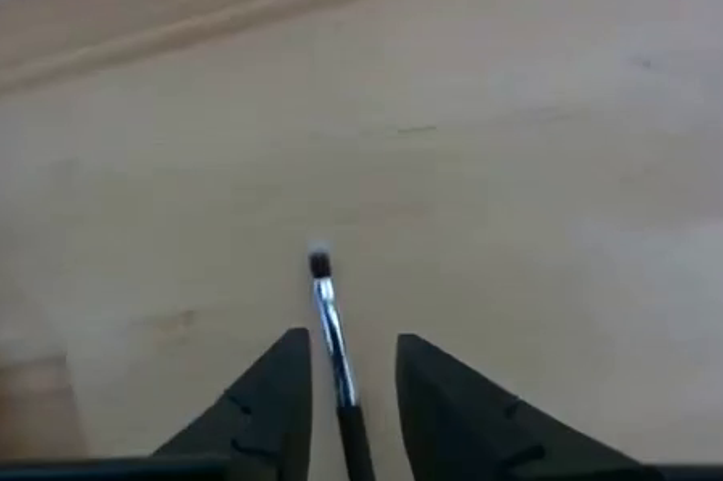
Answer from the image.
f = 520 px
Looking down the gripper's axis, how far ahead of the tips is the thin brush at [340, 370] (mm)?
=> About 20 mm.
